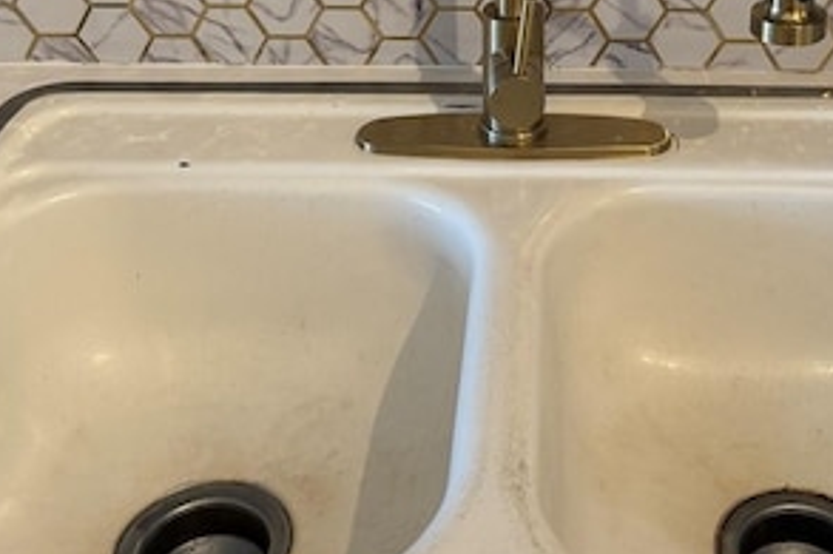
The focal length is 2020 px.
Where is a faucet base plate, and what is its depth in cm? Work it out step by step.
Pixel: (547, 146)
Opposite edges: (356, 137), (672, 140)
Size in pixels = sqrt((672 - 356)**2 + (140 - 137)**2) = 316 px
True size ~ 22.5 cm
Depth = focal length * true size / size in pixels = 2020 * 22.5 / 316 = 143.8 cm
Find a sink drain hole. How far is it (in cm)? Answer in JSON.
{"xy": [803, 549], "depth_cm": 132.9}
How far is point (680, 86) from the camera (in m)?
1.523
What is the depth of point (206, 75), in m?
1.545
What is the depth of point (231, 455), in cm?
138.7
